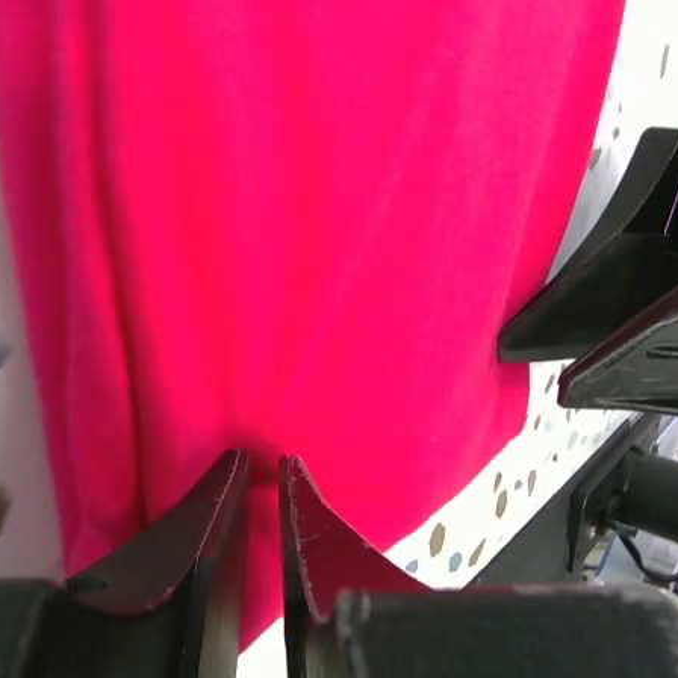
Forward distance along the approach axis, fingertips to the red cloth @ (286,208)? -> 4.3 centimeters.
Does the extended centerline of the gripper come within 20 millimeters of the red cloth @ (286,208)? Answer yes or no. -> No.
